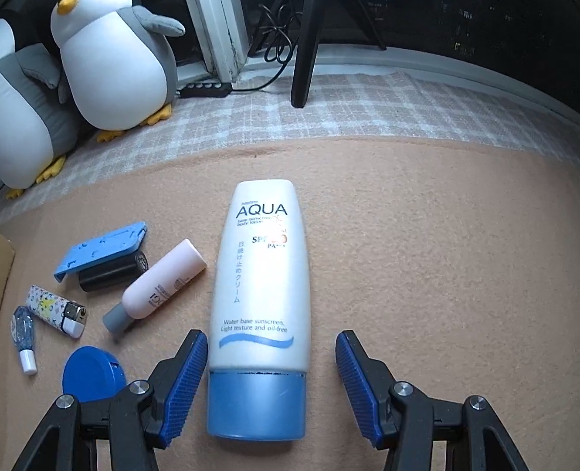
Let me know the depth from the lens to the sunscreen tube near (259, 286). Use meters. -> Roughly 0.114m
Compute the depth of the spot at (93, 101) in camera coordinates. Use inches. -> Roughly 8.1in
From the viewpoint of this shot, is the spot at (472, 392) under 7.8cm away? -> Nope
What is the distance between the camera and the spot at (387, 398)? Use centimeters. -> Roughly 6.8cm
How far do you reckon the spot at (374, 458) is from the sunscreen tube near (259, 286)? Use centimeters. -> Roughly 10.4cm
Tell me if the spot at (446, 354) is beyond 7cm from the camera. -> Yep
